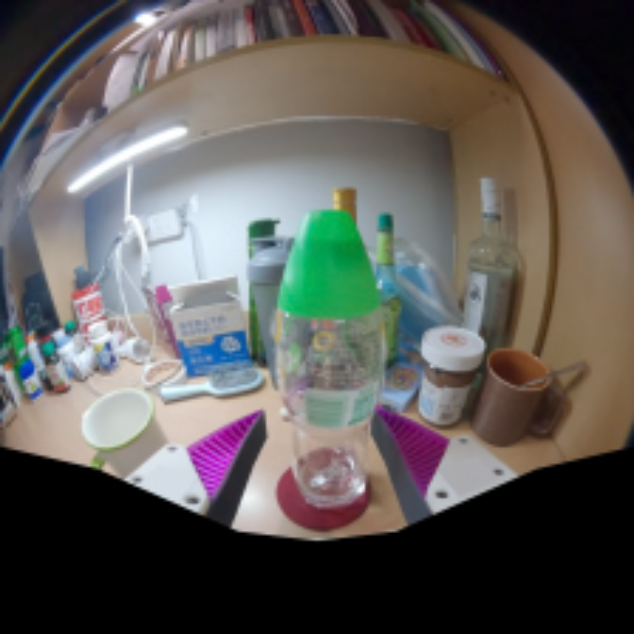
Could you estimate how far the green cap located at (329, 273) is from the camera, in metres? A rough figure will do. Close to 0.11 metres.
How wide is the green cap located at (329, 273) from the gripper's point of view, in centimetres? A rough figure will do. Maybe 4 centimetres.
